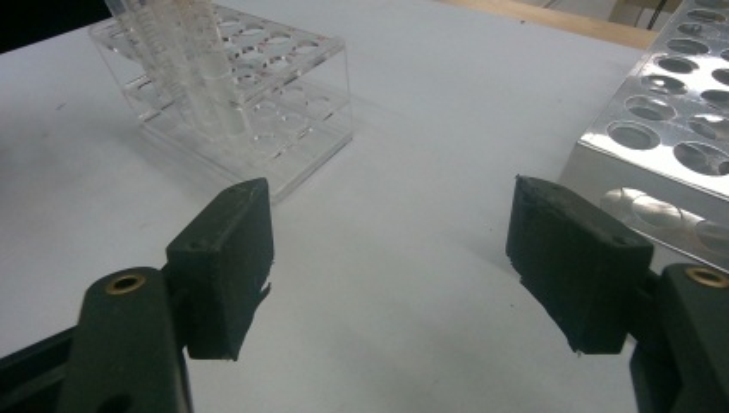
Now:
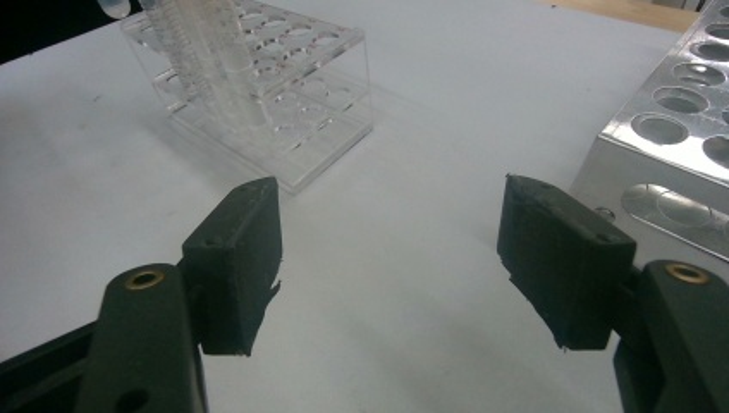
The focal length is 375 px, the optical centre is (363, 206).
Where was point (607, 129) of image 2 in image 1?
[585, 136]
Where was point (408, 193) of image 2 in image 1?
[390, 202]
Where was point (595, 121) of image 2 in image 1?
[569, 130]
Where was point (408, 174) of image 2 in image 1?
[389, 183]
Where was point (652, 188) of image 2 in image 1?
[627, 192]
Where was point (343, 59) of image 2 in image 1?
[322, 68]
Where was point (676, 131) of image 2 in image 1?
[648, 138]
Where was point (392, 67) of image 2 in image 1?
[371, 78]
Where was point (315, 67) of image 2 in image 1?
[296, 76]
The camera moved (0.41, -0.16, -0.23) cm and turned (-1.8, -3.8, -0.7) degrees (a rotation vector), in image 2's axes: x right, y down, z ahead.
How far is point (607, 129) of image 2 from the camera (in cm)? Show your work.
Same point in image 1: (585, 136)
Lens distortion: small
With the camera's turn undone = (585, 136) rotated by (1.8, 3.8, 0.7) degrees = (623, 123)
Disparity in x = 623 - 607 = 16 px
Pixels from centre = 623 - 363 = 260 px
Depth = (focal length * move right - pixels from centre * move ahead) / disparity = (375 * 0.41 - 260 * (-0.23)) / 16 = (153.75 - (-59.8)) / 16 = 213.55 / 16 = 13.3 cm
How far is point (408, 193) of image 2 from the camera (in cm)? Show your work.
Same point in image 1: (390, 202)
Lens distortion: small
With the camera's turn undone = (390, 202) rotated by (1.8, 3.8, 0.7) degrees = (415, 191)
Disparity in x = 415 - 408 = 7 px, too small to triangulate
Estimated depth ≈ 23.0 cm
